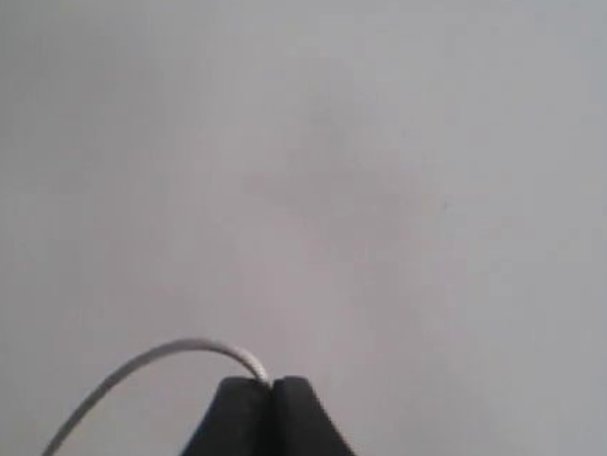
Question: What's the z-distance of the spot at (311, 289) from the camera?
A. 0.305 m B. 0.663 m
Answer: B

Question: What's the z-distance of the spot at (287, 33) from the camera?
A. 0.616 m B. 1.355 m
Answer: A

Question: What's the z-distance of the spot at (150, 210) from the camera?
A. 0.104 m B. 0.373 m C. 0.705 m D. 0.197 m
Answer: C

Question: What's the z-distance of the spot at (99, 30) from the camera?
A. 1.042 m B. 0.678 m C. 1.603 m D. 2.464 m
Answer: B

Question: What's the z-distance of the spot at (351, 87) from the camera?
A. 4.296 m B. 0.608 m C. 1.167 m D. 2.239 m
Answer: B

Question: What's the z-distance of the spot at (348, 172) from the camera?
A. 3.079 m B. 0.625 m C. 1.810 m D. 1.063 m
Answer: B

